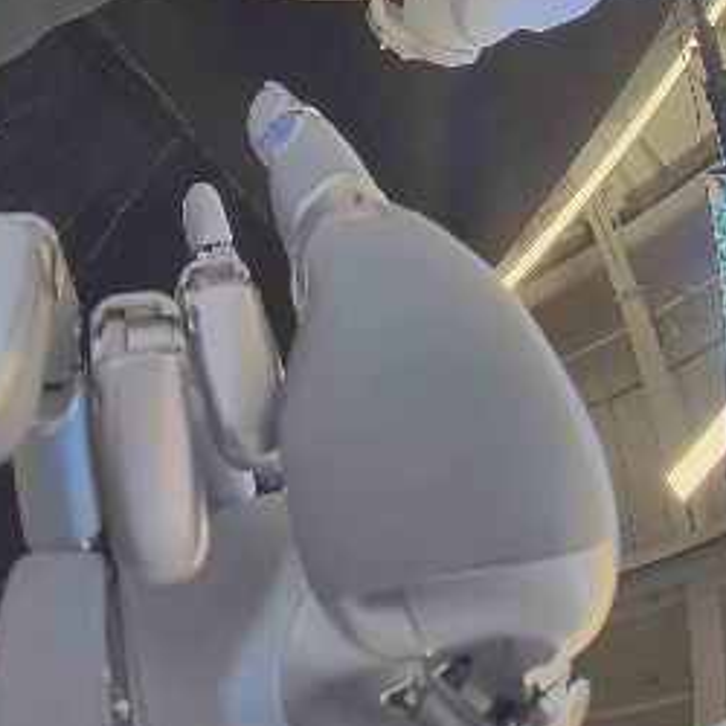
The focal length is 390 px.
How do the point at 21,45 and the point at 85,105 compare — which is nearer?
the point at 21,45

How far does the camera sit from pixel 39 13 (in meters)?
0.179

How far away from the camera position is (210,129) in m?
0.730

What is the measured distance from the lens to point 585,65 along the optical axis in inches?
41.62

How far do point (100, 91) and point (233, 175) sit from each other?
327 millimetres

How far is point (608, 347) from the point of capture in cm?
256.3

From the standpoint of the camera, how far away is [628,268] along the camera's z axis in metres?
2.309

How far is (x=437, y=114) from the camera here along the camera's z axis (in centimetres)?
105.2

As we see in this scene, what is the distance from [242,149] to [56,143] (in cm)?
40.3

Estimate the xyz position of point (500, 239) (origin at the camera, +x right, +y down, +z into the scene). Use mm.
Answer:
(516, -348, 1378)

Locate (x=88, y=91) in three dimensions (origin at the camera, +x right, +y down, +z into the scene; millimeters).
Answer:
(-493, -371, 514)

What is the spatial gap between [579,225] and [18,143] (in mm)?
3557

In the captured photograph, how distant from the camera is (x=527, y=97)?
3.551 ft

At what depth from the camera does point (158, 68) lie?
1.981 feet

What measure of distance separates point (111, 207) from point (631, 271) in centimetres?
290.3

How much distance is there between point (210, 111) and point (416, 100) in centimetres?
59.7

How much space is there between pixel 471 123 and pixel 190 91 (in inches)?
32.98

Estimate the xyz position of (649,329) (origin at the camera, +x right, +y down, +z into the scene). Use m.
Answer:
(1.761, -0.078, 2.088)

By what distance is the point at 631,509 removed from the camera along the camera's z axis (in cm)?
221.8

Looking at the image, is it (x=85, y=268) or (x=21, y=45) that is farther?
(x=85, y=268)
